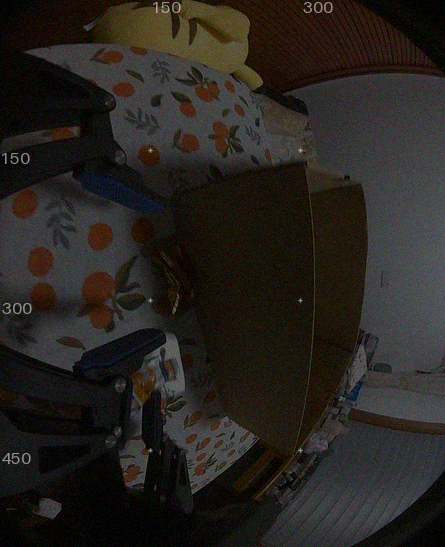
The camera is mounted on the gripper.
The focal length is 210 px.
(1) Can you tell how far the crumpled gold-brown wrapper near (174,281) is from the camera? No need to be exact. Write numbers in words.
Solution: six inches
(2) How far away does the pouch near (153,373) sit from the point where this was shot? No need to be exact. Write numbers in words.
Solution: six inches
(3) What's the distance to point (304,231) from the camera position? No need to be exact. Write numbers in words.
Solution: four inches
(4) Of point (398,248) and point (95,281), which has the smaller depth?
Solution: point (95,281)
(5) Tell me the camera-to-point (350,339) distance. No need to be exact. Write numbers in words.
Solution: twelve inches
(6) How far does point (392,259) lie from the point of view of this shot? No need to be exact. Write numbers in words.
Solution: fifty-six inches
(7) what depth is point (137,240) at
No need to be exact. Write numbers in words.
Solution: six inches
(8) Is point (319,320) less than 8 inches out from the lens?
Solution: nope
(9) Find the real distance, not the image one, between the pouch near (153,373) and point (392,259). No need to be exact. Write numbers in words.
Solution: eighty-two inches
